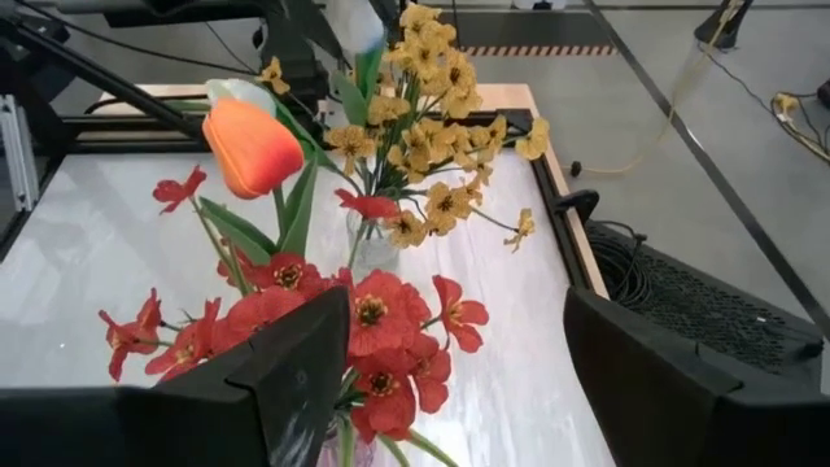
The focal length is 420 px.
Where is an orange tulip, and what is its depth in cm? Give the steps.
Location: (254, 147)
Edges: (217, 104), (278, 184)
Span in pixels = √((278 - 217)² + (184 - 104)²) = 101 px
Real span ≈ 4.1 cm
Depth = focal length × real span / span in pixels = 420 × 4.1 / 101 = 17.0 cm
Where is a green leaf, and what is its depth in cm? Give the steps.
Location: (235, 227)
Edges: (200, 197), (268, 257)
Span in pixels = √((268 - 200)² + (257 - 197)²) = 91 px
Real span ≈ 4.2 cm
Depth = focal length × real span / span in pixels = 420 × 4.2 / 91 = 19.4 cm
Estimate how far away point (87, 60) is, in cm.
53.1
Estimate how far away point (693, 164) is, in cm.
199.8
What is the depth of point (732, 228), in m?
1.756
